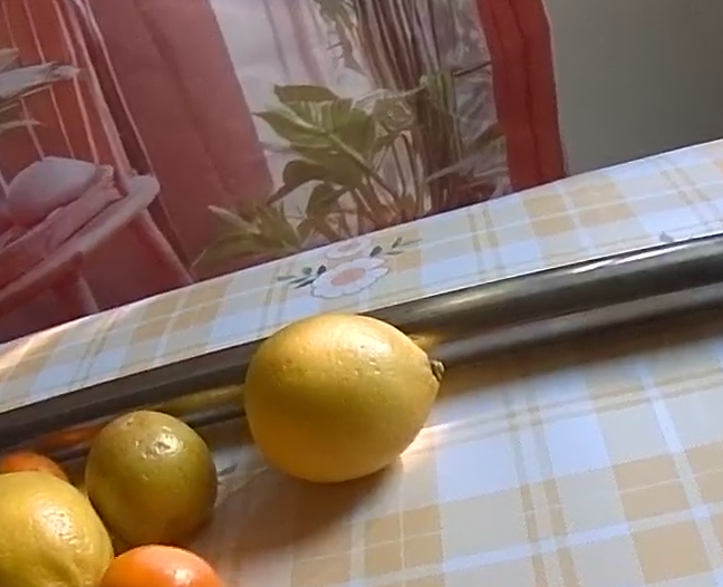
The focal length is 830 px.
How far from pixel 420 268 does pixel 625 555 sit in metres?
0.205

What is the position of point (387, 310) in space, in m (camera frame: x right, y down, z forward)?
(0.010, 0.006, 0.314)

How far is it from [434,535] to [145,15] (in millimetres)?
623

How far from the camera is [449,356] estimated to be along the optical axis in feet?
1.009

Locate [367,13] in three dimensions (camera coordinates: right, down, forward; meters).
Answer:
(0.003, -0.293, 0.838)

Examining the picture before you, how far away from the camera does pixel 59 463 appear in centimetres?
33.1

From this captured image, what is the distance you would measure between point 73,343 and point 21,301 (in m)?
0.312

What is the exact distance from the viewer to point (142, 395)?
1.056 feet

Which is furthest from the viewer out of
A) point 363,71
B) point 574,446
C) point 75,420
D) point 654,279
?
point 363,71

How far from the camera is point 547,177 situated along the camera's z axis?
1050 millimetres

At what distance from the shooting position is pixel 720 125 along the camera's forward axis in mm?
1327

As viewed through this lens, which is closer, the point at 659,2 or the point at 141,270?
the point at 141,270

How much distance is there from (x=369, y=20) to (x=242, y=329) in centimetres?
54.2

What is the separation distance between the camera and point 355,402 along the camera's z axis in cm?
25.7

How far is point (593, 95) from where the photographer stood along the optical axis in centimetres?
131.4

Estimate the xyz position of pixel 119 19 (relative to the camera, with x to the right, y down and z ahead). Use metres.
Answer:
(-0.219, -0.255, 0.713)

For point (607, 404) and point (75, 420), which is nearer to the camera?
point (607, 404)

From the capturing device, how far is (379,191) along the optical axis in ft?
2.985

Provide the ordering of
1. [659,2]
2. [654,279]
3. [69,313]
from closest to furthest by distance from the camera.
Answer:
1. [654,279]
2. [69,313]
3. [659,2]

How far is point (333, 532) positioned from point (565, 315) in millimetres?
115

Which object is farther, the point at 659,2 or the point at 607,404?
the point at 659,2

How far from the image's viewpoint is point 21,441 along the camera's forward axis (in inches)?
13.10
